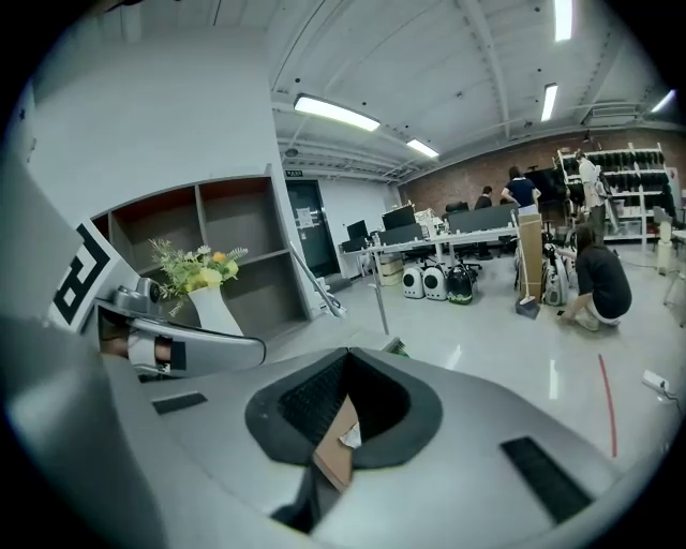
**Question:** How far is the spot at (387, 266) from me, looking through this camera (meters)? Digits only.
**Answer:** 3.0

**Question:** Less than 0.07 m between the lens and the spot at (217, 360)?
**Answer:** No.

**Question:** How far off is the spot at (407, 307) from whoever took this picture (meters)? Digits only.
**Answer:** 2.0

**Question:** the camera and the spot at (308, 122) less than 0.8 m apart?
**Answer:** No.

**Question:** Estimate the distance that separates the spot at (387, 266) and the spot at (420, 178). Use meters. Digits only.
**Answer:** 3.6

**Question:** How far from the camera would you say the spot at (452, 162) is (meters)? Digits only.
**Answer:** 3.5

